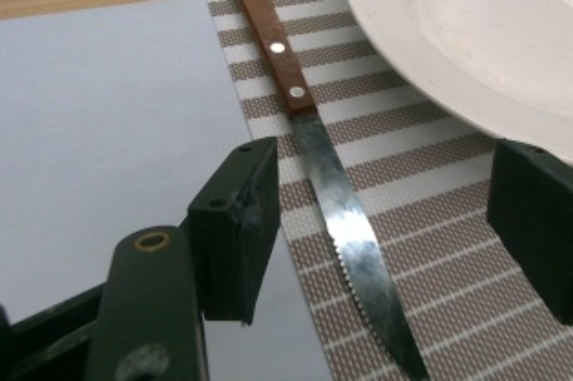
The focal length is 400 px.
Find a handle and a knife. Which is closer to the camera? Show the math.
Handle: pixel (269, 31), depth ≈ 18.5 cm
Knife: pixel (349, 228), depth ≈ 14.8 cm
Compare the depths: 14.8 < 18.5
Answer: knife
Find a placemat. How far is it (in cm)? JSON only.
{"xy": [416, 155], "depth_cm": 17.0}
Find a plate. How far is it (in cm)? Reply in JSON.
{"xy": [561, 39], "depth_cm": 21.0}
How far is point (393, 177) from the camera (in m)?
0.16
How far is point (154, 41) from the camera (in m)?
0.19
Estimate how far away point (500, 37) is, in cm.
20.5
